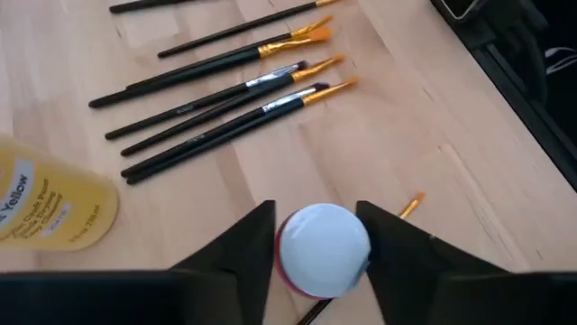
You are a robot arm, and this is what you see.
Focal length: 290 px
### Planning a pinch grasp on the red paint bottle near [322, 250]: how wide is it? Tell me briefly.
About 2.7 centimeters, judging by the image.

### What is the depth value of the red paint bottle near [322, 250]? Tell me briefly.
About 8.2 centimeters from the camera.

